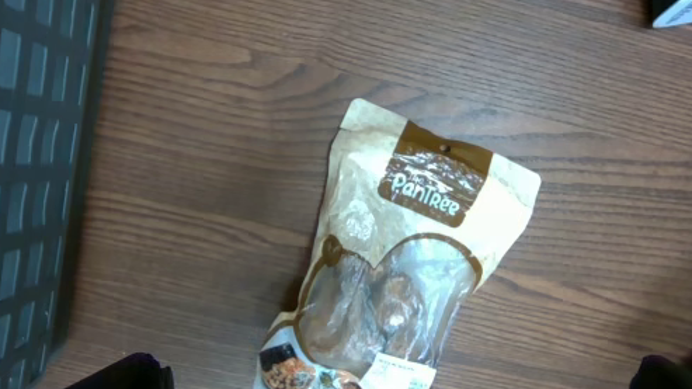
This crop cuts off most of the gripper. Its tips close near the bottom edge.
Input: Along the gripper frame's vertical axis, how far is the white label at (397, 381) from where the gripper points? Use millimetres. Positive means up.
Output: -176
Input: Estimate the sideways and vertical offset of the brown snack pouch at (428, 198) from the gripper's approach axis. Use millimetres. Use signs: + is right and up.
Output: 32, -60
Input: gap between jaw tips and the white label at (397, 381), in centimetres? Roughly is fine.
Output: 25
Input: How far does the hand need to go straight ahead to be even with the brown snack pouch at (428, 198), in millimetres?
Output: 235
